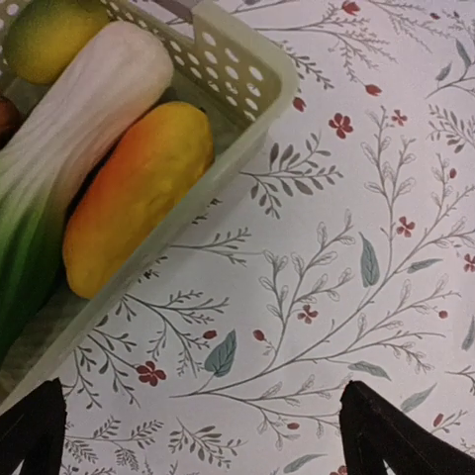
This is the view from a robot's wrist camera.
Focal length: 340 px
Prompt: Under 7.2 cm from my fingertips to the basket at 253,74?
Response: no

Prompt: Under 16 cm from my fingertips to the green-and-white vegetable at 17,198?
Response: yes

